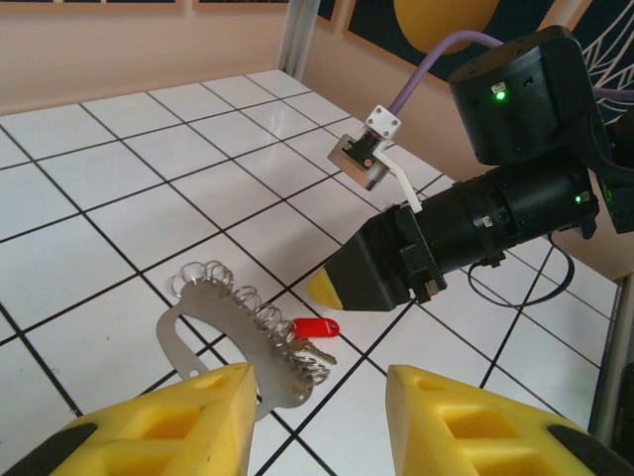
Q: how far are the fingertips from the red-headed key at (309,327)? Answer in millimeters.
268
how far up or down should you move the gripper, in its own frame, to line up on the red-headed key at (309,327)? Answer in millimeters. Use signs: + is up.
-158
